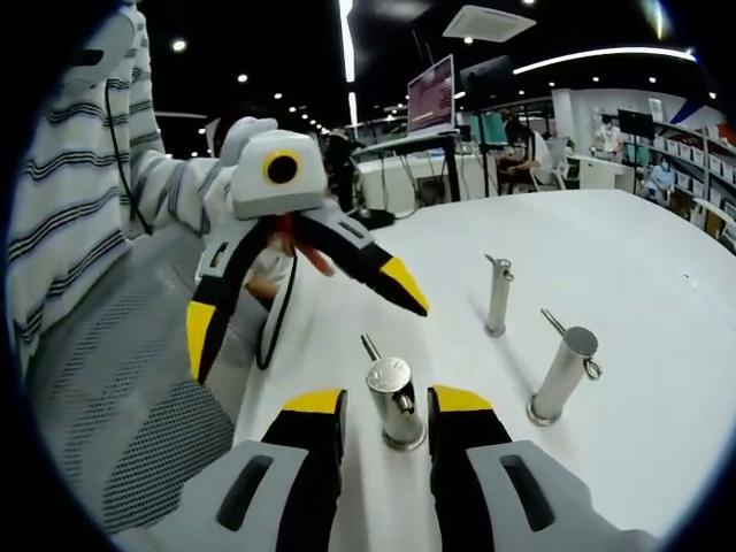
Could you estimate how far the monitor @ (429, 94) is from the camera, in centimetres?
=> about 59.3 centimetres
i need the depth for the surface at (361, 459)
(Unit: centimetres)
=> about 11.5 centimetres
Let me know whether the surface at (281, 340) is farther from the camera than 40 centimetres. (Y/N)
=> N
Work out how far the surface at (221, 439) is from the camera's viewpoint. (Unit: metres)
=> about 0.144 metres
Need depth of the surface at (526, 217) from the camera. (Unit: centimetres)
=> about 39.2 centimetres
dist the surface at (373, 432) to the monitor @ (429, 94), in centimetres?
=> about 83.9 centimetres
